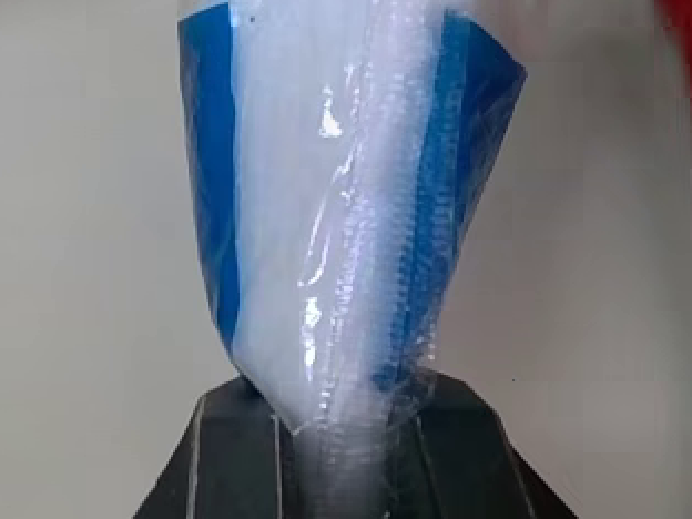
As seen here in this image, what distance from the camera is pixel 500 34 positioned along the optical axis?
3.60 inches

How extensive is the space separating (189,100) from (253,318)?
0.96 inches

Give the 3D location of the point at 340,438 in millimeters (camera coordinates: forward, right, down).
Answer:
(77, -1, 16)

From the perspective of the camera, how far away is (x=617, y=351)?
0.112 metres

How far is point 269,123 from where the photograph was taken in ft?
0.278

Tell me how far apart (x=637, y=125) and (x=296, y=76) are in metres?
0.051

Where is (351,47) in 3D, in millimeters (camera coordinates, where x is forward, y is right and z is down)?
(86, 0, -20)

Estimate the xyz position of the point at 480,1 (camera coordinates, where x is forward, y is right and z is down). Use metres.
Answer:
(0.090, 0.013, -0.025)

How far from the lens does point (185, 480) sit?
0.070m

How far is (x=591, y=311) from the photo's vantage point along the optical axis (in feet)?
0.367

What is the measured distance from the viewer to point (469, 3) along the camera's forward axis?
89 mm

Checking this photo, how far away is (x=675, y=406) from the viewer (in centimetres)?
11.2

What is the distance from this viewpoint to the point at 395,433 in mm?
78

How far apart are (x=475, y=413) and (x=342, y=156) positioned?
0.088 ft

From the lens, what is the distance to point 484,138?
8.8 centimetres
